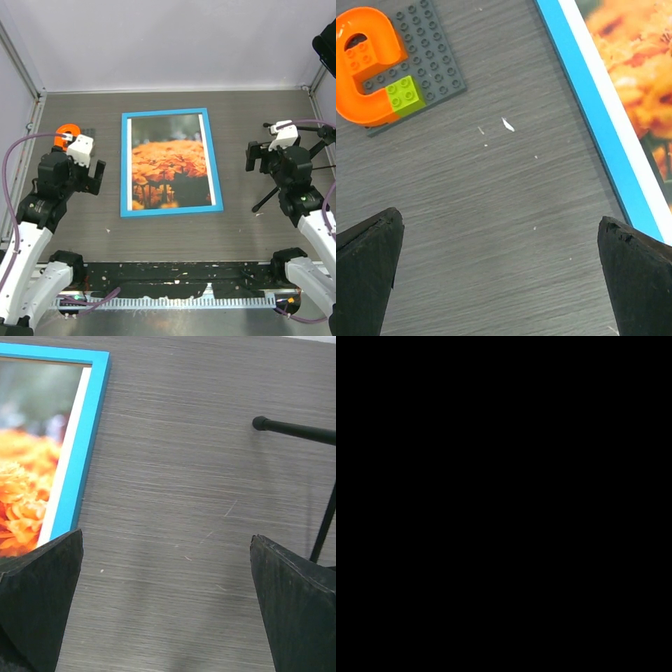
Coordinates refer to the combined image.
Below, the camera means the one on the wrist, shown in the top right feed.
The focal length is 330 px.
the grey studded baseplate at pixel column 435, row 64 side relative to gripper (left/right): left
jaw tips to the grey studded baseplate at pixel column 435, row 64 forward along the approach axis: 10.1in
